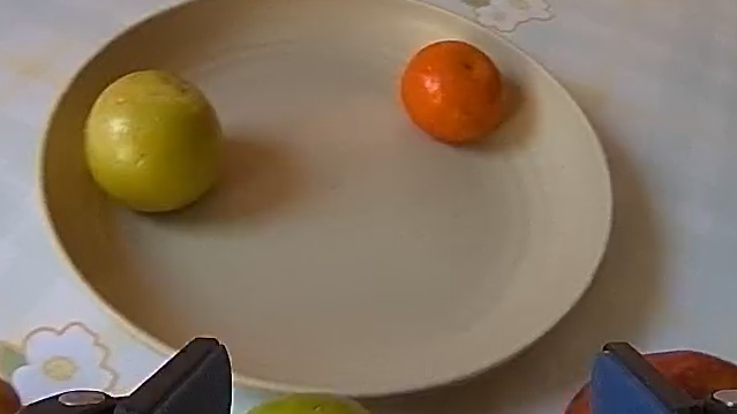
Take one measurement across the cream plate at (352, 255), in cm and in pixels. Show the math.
Actual size ≈ 19.1 cm
Edges: (42, 167), (610, 211)
Apparent size = sqrt((610 - 42)^2 + (211 - 167)^2) = 570 px
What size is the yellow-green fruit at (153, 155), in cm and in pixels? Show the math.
Actual size ≈ 4.6 cm
Edges: (153, 70), (153, 212)
Apparent size = 212 - 70 = 142 px
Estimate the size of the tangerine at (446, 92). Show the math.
Actual size ≈ 3.9 cm
Edges: (400, 92), (505, 92)
Apparent size = 505 - 400 = 105 px
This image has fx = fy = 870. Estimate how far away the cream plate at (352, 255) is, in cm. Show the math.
Depth = focal length * actual size / apparent size = 870 * 19.1 / 570 = 29.2 cm
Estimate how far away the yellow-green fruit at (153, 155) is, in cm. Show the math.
Depth = focal length * actual size / apparent size = 870 * 4.6 / 142 = 28.2 cm
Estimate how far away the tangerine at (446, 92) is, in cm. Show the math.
Depth = focal length * actual size / apparent size = 870 * 3.9 / 105 = 32.3 cm
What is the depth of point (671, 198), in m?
0.338
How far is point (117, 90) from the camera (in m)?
0.270
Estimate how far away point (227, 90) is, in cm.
33.4
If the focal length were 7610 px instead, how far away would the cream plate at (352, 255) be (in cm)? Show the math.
Depth = focal length * actual size / apparent size = 7610 * 19.1 / 570 = 255.0 cm
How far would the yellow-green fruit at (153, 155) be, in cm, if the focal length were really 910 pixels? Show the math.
Depth = focal length * actual size / apparent size = 910 * 4.6 / 142 = 29.5 cm
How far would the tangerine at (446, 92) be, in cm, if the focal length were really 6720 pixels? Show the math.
Depth = focal length * actual size / apparent size = 6720 * 3.9 / 105 = 249.6 cm
